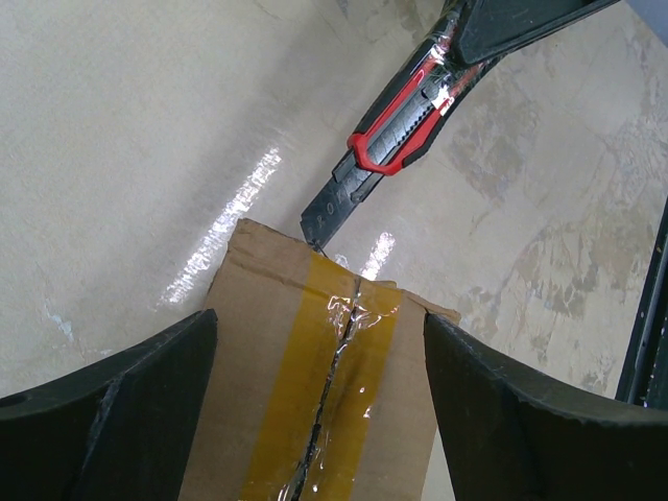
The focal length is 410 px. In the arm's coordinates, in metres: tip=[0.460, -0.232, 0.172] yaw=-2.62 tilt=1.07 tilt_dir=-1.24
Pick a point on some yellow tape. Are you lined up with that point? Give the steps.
Yellow tape: pixel (324, 315)
Spot straight below the gripper: (305, 322)
Gap right in the image ~ 0.007 m
Gap up in the image ~ 0.003 m
Image right, in the arm's axes = (cos(yaw), sin(yaw)) = (cos(-2.62), sin(-2.62)) = (-0.867, -0.498)
Image up, in the arm's axes = (-sin(yaw), cos(yaw)) = (0.498, -0.867)
Move = gap right * image right + gap up * image up = 0.007 * (-0.867, -0.498) + 0.003 * (0.498, -0.867) = (-0.005, -0.006) m
New position = tip + move = (0.460, -0.232) + (-0.005, -0.006) = (0.455, -0.238) m
Length of the move = sqrt((-0.005)**2 + (-0.006)**2) = 0.008 m
Lined up (within 0.02 m)? 0.008 < 0.02, so yes
